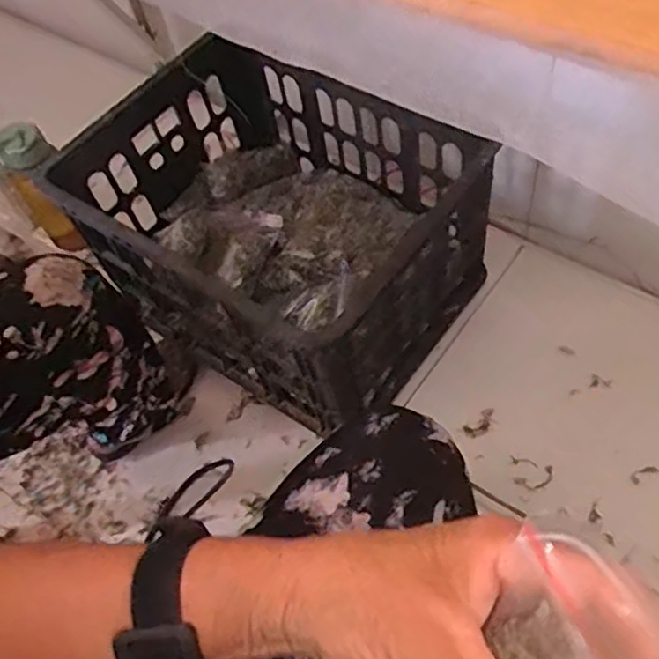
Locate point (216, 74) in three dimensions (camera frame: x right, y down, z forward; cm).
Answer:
(-16.4, -37.6, 107.2)

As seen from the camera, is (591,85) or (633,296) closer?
(591,85)

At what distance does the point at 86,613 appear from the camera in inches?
10.71

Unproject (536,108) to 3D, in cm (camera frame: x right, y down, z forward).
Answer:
(27.3, -28.7, 90.1)

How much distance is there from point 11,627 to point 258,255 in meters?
0.722

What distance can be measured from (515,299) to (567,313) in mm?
77

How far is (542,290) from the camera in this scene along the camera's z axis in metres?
0.995

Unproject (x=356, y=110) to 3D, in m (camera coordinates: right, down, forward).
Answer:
(0.040, -0.303, 0.982)

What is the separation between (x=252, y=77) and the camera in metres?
1.109

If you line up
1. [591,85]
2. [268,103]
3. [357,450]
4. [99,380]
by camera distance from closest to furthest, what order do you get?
1. [357,450]
2. [99,380]
3. [591,85]
4. [268,103]

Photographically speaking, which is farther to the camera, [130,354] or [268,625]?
[130,354]

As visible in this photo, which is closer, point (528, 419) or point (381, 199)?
point (528, 419)

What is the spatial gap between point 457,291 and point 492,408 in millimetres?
179

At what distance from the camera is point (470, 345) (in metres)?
0.952

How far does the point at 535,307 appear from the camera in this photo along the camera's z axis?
3.197ft

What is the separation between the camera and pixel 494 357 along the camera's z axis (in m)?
0.934

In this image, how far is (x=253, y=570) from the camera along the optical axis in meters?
0.257

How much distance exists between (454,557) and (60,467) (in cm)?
104.5

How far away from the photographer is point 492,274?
1005 mm

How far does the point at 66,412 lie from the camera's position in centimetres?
78.1

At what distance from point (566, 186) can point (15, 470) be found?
39.05 inches

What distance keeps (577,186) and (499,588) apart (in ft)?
2.906

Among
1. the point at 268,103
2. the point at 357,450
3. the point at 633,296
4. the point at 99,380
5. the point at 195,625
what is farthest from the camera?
the point at 268,103
